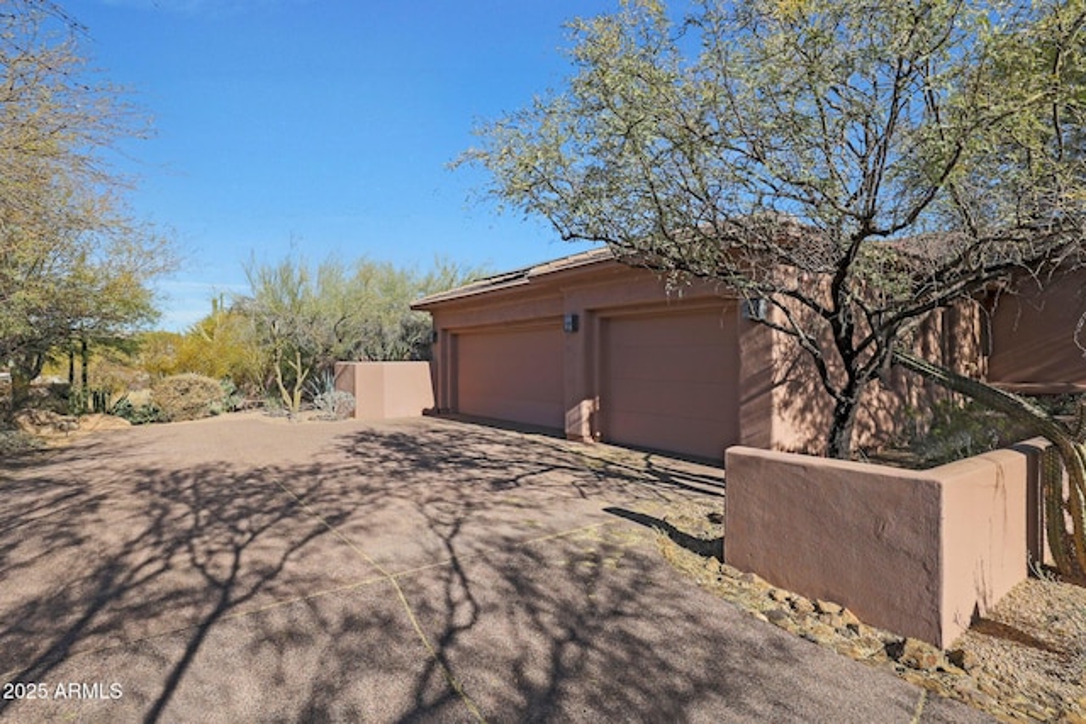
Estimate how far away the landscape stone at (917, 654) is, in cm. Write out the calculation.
Endpoints: (900, 649), (942, 663)
Physical size ~ 23.7 cm
Size in the image = sqrt((942 - 900)**2 + (663 - 649)**2) = 44 px
Focal length ~ 580 px
Depth = focal length * physical size / size in the image = 580 * 23.7 / 44 = 312.4 cm
